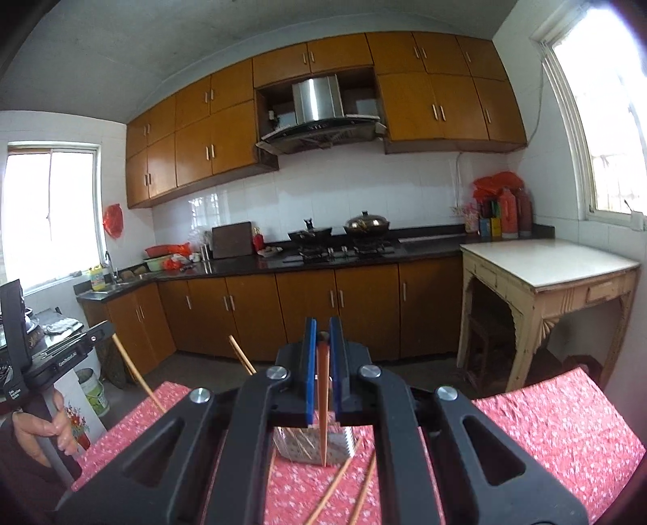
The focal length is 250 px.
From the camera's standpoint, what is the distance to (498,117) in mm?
1198

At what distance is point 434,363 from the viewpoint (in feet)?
4.71

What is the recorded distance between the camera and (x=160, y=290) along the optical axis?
1.75m

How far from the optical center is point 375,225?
5.064ft

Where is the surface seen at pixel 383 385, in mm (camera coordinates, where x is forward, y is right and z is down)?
(71, 19, 39)

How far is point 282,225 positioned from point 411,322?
1.26 metres

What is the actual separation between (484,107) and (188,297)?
2.59 m

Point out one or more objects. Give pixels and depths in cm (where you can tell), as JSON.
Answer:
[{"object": "holder", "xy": [311, 444], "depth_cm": 35.5}, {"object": "single chopstick", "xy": [322, 404]}]

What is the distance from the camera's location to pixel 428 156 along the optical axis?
66.97 inches

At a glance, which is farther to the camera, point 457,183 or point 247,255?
point 247,255

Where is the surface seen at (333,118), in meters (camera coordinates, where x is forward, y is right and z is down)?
(1.342, 0.064, -0.894)

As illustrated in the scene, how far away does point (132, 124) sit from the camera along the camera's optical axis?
1.71m

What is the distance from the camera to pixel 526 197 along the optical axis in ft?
4.24

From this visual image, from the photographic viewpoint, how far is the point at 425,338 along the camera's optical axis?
144.3 cm

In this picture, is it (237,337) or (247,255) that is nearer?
(237,337)

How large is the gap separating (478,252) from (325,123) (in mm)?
1153

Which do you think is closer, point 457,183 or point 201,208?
point 457,183

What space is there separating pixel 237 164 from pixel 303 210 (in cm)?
64.4
